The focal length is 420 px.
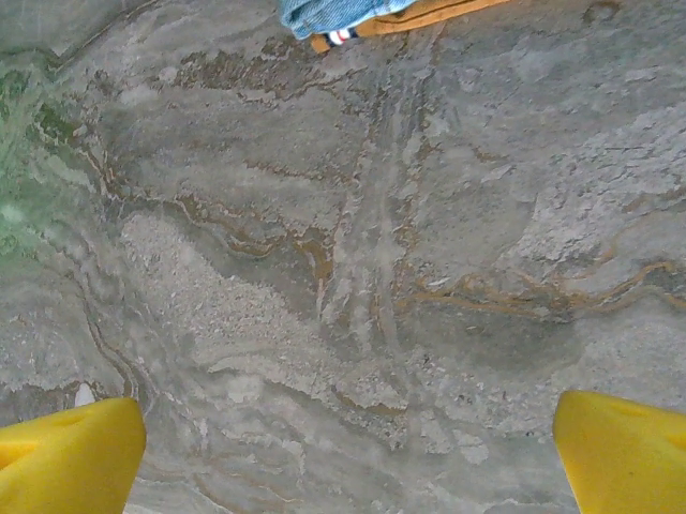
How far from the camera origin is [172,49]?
0.983 ft

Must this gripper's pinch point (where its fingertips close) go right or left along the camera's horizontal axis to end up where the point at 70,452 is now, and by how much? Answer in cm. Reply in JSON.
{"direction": "left", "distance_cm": 4.8}

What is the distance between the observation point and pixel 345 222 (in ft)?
0.743

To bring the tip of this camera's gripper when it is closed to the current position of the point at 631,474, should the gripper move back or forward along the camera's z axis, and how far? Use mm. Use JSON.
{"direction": "back", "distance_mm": 23}

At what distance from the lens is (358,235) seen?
0.222 metres

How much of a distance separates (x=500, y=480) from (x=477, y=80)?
7.40 inches

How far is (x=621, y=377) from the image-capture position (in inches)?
6.63

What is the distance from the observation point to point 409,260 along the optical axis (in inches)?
8.25

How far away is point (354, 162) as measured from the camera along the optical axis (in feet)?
0.753

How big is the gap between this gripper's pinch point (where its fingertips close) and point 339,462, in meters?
0.134

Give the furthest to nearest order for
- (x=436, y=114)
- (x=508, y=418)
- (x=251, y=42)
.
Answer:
(x=251, y=42), (x=436, y=114), (x=508, y=418)

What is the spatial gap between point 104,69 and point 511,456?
38.2 cm

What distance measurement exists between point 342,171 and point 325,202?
2.0 centimetres

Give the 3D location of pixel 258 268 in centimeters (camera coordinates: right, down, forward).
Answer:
(-5.0, 0.6, 24.4)

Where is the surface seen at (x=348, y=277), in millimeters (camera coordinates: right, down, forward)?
(2, 11, 221)

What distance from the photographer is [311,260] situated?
9.11 inches

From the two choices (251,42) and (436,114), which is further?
(251,42)

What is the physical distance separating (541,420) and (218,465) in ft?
0.570

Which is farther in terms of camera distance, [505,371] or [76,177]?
[76,177]

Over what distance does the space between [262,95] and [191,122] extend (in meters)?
0.057

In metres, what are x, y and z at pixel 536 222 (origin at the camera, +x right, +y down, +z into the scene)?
(0.087, -0.016, 0.189)

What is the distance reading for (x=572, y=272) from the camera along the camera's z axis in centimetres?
18.0

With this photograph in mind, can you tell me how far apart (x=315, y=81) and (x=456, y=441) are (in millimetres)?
208

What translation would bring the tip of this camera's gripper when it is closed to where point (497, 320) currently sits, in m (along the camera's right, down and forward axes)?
(0.069, -0.007, 0.096)

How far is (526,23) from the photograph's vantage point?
0.203m

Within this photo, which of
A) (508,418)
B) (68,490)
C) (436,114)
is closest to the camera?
(68,490)

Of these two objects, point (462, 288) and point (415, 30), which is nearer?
point (462, 288)
